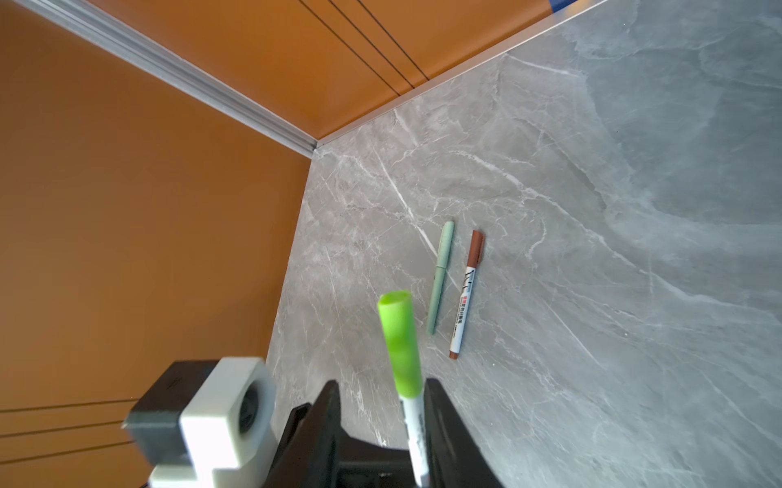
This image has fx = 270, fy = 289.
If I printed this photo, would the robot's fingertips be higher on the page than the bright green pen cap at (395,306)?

no

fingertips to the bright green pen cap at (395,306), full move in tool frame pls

right 0.4 cm, then up 2.8 cm, then forward 1.0 cm

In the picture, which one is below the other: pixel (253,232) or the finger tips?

the finger tips

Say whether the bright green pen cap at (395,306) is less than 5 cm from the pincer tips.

yes

